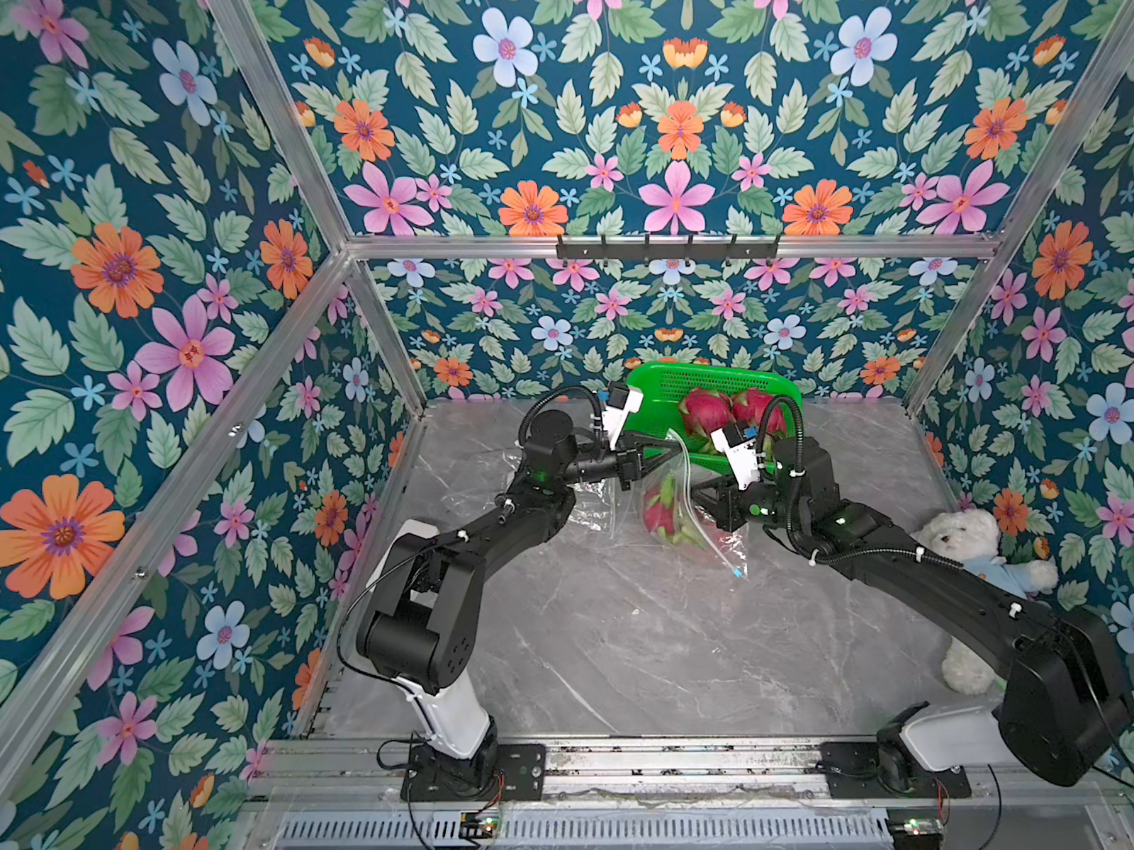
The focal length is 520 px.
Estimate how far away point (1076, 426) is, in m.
0.81
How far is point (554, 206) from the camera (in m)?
0.90
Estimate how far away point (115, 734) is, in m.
0.56
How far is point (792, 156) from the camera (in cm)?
83.9
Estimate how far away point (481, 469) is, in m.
1.10
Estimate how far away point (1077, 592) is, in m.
0.82
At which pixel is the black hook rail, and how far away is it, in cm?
(646, 252), 92.9 cm
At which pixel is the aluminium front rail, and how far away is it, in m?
(308, 795), 0.741 m
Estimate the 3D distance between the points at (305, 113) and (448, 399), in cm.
60.3
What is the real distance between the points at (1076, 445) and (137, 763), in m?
1.32
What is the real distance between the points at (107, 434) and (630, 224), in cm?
77.5
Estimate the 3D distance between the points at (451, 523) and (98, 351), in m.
0.57
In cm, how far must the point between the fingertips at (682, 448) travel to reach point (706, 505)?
9.0
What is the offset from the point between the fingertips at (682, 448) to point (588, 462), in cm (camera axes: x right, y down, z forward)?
-13.6, 1.9, -3.6
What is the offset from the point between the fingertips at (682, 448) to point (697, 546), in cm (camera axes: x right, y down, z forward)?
2.1, 14.6, 0.3
